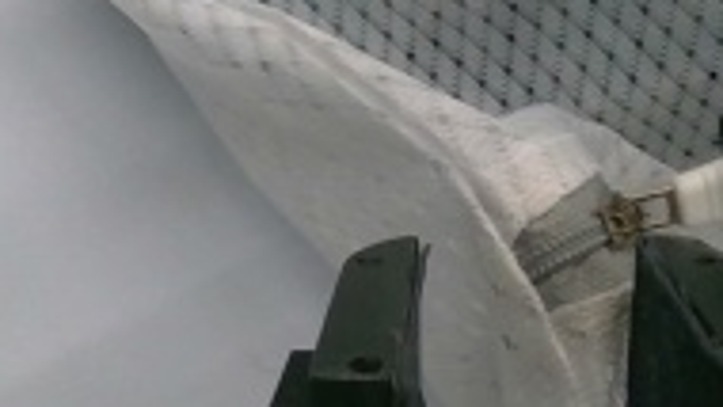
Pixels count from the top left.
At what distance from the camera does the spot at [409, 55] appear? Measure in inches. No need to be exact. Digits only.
8
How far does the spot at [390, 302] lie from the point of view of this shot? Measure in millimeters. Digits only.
89
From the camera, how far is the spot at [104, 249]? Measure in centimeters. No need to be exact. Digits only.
18
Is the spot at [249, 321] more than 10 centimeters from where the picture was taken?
yes
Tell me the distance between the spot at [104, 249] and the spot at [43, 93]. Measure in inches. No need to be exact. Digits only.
2
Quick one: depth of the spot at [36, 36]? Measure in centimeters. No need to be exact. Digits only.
22
